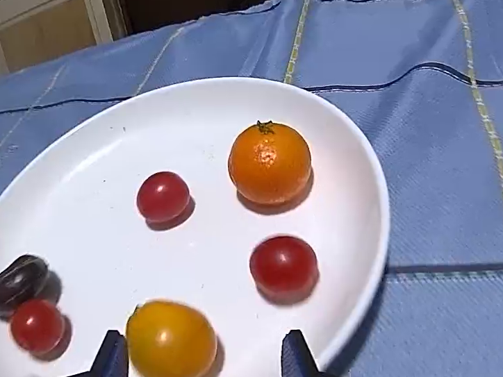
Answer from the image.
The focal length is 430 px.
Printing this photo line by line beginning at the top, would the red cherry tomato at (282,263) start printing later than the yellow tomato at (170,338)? no
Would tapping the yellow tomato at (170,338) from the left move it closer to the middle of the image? yes
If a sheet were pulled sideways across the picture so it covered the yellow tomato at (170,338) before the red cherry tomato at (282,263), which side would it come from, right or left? left
